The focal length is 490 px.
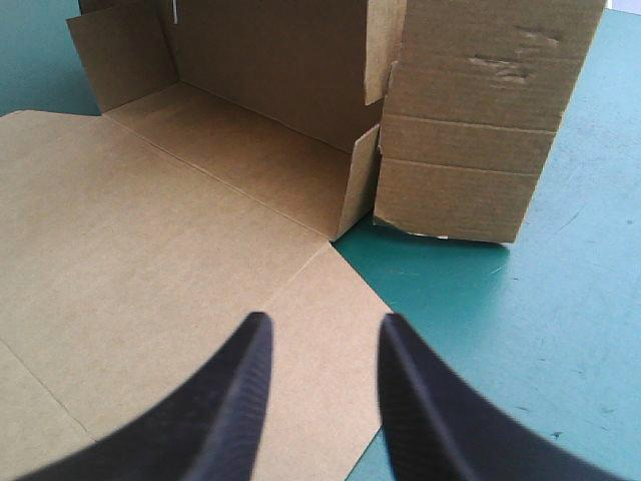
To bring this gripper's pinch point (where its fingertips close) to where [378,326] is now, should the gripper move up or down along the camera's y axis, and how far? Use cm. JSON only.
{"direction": "down", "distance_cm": 3.6}

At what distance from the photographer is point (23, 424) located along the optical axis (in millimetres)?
267

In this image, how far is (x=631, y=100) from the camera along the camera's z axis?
0.485 metres

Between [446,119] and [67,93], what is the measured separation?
38.9cm

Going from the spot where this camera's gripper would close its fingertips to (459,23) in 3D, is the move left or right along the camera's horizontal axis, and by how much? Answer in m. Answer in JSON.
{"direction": "right", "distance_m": 0.071}

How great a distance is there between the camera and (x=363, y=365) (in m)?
0.290

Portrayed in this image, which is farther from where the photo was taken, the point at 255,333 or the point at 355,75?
the point at 355,75

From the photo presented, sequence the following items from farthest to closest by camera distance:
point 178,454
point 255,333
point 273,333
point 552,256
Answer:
1. point 552,256
2. point 273,333
3. point 255,333
4. point 178,454

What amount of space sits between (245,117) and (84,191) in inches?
6.18

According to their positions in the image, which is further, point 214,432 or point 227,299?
point 227,299

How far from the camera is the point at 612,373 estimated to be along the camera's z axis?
0.945ft

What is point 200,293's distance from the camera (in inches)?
12.85

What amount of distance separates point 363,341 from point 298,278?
63 millimetres

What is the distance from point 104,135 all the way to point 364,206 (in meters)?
0.251

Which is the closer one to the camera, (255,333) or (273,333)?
(255,333)

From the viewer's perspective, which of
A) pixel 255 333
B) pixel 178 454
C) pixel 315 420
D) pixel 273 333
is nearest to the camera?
pixel 178 454

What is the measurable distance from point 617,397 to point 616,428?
19 mm

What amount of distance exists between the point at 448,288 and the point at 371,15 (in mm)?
179

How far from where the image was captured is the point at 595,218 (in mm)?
375

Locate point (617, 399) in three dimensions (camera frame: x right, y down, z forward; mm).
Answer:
(166, 101, 278)

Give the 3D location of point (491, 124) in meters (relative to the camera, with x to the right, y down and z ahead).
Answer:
(0.100, -0.054, 0.290)

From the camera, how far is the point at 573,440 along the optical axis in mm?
262

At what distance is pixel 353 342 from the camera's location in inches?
11.84

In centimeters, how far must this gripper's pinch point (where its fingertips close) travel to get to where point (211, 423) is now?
5.2

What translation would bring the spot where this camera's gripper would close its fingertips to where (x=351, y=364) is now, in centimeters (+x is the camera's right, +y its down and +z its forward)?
(1.7, 5.4, 16.7)

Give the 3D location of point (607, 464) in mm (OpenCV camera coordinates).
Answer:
(147, 126, 253)

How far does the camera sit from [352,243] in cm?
35.9
